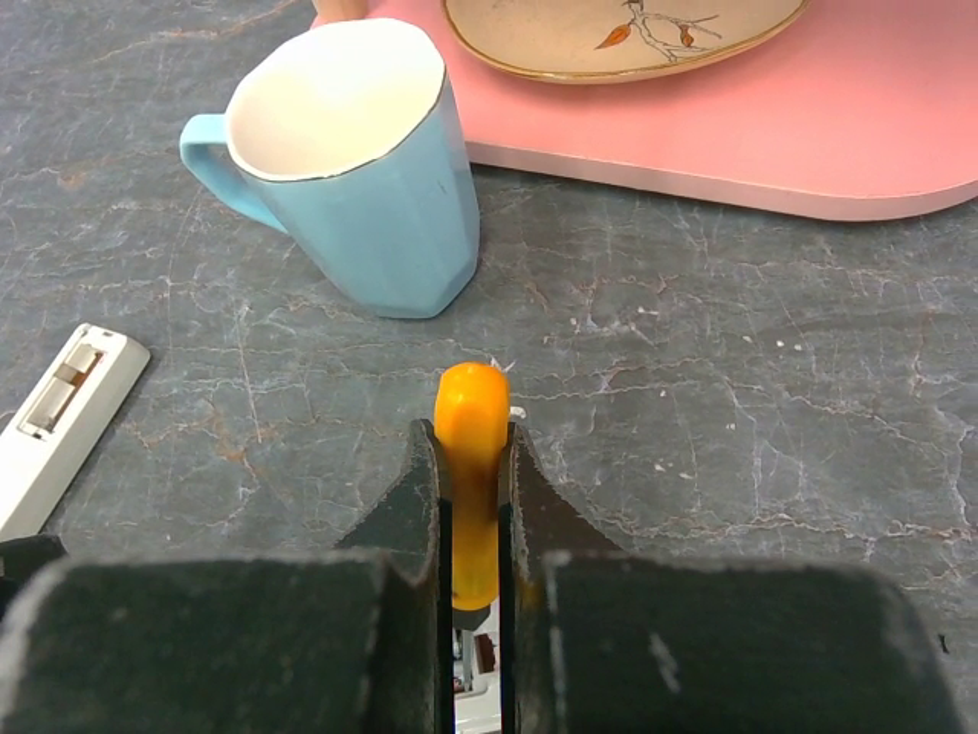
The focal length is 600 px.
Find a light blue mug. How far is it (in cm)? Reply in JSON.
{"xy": [359, 168], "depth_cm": 19.1}
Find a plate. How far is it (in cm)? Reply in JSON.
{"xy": [612, 31], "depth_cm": 30.6}
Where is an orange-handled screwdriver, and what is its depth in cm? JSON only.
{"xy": [471, 421], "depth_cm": 11.9}
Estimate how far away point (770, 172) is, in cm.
26.3
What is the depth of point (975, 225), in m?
0.264
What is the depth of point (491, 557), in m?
0.144
